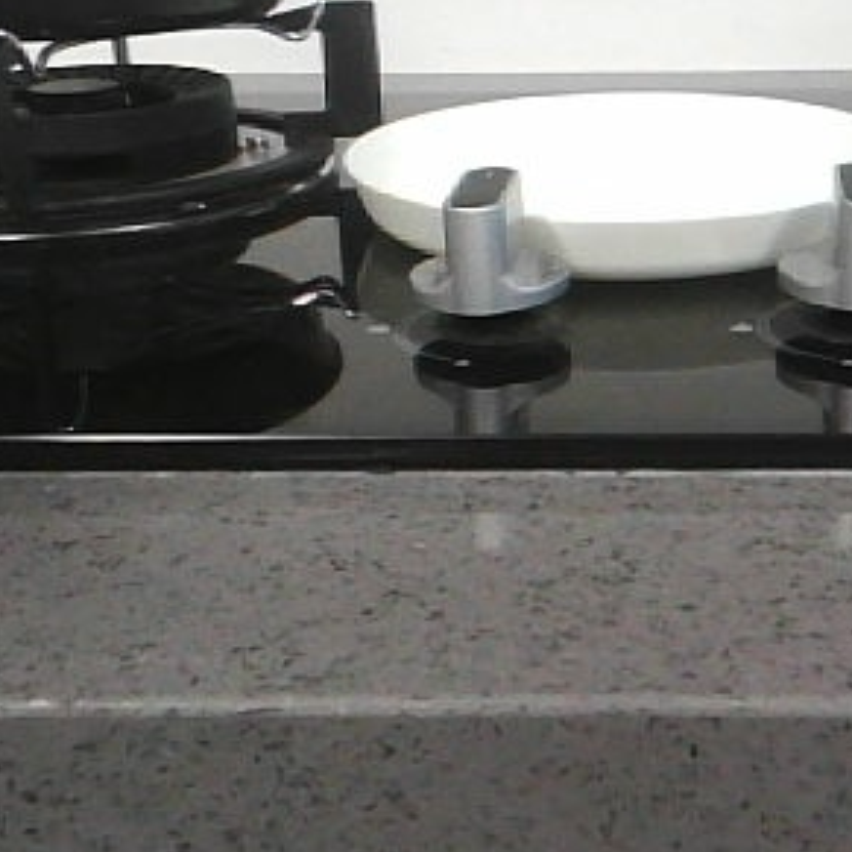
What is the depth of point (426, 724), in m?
0.234
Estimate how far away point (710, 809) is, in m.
0.239
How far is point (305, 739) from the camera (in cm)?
23.5
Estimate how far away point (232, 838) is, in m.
0.243
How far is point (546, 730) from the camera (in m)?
0.234
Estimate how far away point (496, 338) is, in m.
0.362
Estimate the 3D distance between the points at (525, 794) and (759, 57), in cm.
61.4
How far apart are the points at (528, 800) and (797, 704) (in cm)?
4.8
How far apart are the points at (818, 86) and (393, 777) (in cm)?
61.8
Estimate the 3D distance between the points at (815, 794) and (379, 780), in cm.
7.2
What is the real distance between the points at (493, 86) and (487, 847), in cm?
61.1
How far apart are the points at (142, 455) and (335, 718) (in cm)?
10.8
